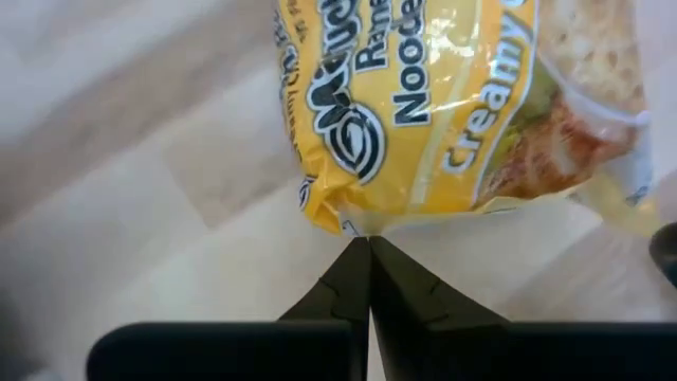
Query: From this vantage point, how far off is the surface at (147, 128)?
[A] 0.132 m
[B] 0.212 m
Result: A
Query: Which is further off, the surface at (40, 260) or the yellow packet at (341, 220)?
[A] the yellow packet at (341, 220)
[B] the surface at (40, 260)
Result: B
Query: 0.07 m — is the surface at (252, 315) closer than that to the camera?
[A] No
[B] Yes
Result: A
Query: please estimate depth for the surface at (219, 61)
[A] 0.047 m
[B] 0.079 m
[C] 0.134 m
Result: C
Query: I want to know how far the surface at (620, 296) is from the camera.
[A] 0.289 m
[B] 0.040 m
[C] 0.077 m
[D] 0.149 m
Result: D
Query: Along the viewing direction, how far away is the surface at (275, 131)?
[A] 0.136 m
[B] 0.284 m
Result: A
